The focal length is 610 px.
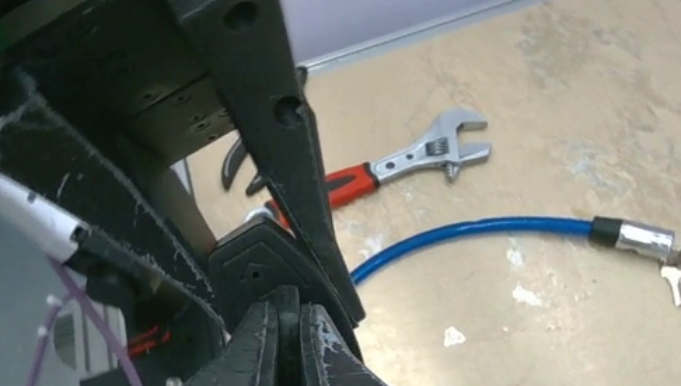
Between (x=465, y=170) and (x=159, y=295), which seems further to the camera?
(x=465, y=170)

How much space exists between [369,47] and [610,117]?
0.907ft

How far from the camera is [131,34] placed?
13.3 cm

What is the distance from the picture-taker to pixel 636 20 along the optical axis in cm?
67.9

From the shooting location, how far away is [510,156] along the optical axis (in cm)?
59.3

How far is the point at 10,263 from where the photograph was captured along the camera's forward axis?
1.892 feet

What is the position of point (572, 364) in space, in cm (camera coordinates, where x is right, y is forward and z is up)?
(17.7, 47.2, -13.1)

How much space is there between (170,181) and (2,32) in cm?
6.5

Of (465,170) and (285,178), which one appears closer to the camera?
(285,178)

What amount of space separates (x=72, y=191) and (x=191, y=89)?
41mm

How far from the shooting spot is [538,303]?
50.3cm

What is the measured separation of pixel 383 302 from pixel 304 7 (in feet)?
1.199

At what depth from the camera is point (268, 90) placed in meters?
0.149

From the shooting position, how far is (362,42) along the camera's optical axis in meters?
0.768

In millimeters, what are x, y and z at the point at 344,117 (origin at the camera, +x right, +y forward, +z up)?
(2, 648, 79)

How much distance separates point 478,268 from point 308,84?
0.286m

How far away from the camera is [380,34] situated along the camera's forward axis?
76.8 cm

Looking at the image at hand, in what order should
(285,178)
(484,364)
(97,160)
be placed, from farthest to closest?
(484,364) > (285,178) > (97,160)

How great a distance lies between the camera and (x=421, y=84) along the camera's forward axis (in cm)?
66.1

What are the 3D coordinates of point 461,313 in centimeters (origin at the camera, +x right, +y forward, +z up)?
(9.9, 50.5, -10.0)

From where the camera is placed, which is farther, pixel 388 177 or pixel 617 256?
pixel 388 177

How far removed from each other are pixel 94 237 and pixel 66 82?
0.957ft

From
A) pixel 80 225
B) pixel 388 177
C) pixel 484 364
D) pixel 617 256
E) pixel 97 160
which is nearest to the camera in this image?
pixel 97 160
